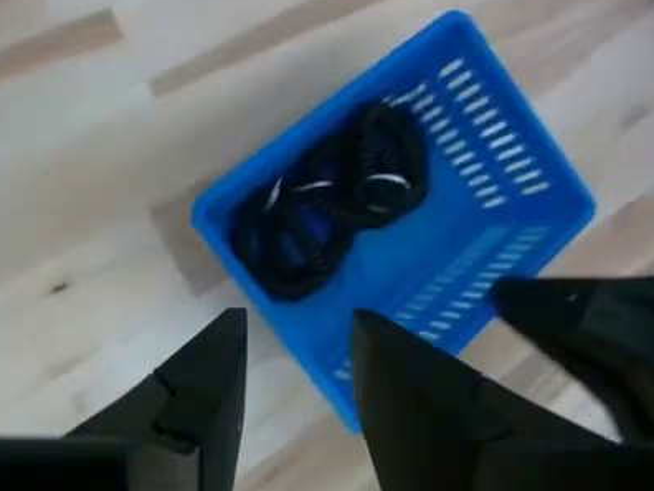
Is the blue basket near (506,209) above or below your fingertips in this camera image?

The blue basket near (506,209) appears above the fingertips in the camera image.

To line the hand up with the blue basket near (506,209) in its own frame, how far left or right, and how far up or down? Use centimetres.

It's 12.0 centimeters right and 2.6 centimeters down.

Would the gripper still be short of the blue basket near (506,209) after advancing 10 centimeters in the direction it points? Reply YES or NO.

YES

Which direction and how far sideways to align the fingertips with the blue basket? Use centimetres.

Approximately 12.0 centimeters right.

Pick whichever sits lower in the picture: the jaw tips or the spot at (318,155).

The jaw tips are lower in the picture.

